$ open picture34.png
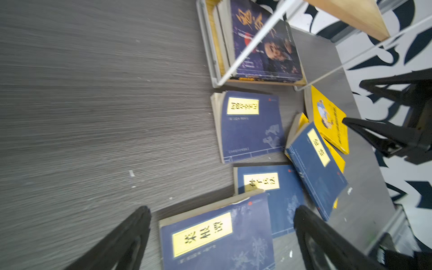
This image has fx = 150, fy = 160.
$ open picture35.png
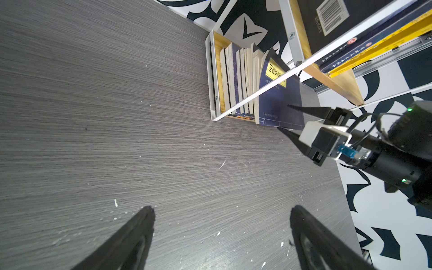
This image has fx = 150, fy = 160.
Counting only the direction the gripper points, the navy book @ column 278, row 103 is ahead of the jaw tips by 10.0 inches.
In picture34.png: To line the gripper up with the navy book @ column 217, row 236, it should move 0.2 inches left and 6.1 inches down.
